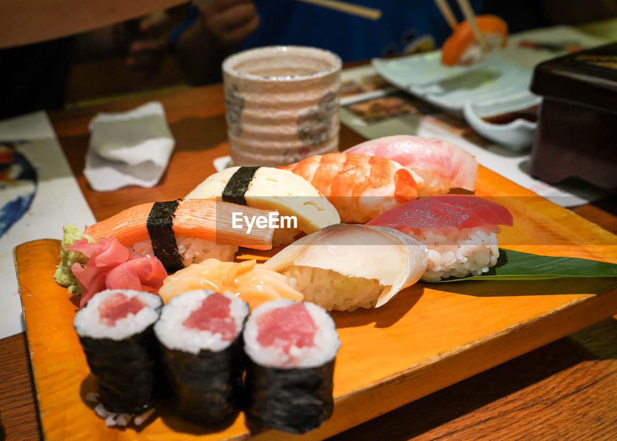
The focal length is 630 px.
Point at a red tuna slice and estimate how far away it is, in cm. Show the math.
Pixel: (445, 213)
Edge pixels: (366, 223), (508, 212)
Size in the image = sqrt((508 - 366)**2 + (223 - 212)**2) = 142 px
Real size ~ 6.1 cm
Distance = focal length * real size / size in the image = 630 * 6.1 / 142 = 27.1 cm
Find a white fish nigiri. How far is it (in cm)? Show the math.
Pixel: (351, 266)
Edge pixels: (266, 266), (426, 260)
Size in the image = sqrt((426 - 266)**2 + (266 - 260)**2) = 160 px
Real size ~ 6.3 cm
Distance = focal length * real size / size in the image = 630 * 6.3 / 160 = 24.8 cm
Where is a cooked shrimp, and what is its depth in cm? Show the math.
Pixel: (359, 183)
Edge pixels: (280, 167), (417, 194)
Size in the image = sqrt((417 - 280)**2 + (194 - 167)**2) = 140 px
Real size ~ 6.6 cm
Distance = focal length * real size / size in the image = 630 * 6.6 / 140 = 29.7 cm
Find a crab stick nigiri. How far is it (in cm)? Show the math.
Pixel: (185, 230)
Edge pixels: (84, 232), (273, 230)
Size in the image = sqrt((273 - 84)**2 + (232 - 230)**2) = 189 px
Real size ~ 8.0 cm
Distance = focal length * real size / size in the image = 630 * 8.0 / 189 = 26.7 cm
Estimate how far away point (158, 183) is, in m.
0.365
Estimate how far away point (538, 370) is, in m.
0.253
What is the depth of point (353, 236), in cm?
25.1
